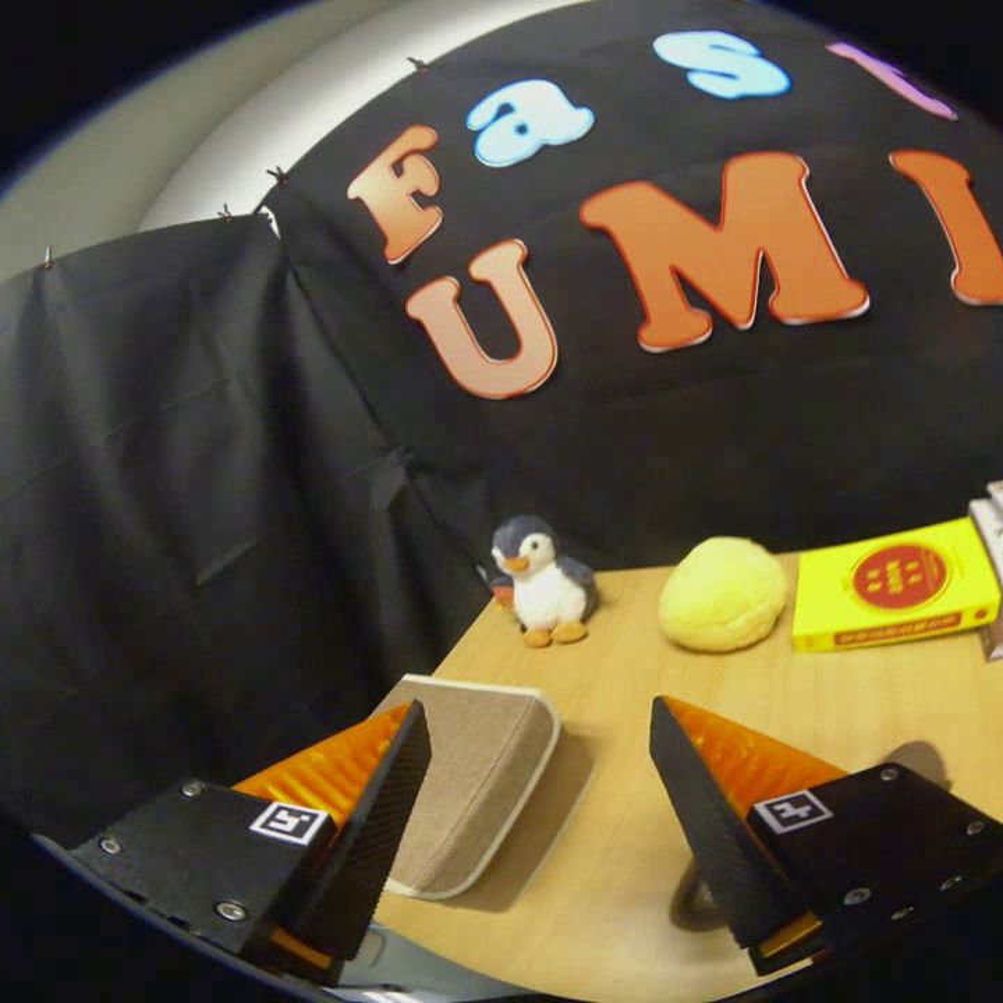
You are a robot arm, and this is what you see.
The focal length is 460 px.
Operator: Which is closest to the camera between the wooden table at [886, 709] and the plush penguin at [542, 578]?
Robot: The wooden table sits closer.
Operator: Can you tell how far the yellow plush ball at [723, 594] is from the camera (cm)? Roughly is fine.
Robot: The yellow plush ball at [723, 594] sits about 53 cm away.
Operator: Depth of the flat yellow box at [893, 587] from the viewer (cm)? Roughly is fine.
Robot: It's 46 cm away.
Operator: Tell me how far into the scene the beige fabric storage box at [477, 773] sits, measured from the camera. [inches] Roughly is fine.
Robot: Around 13 in.
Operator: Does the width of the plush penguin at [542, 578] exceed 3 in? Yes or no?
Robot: Yes
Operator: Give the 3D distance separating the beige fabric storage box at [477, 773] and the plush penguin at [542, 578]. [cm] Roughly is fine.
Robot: Roughly 41 cm.
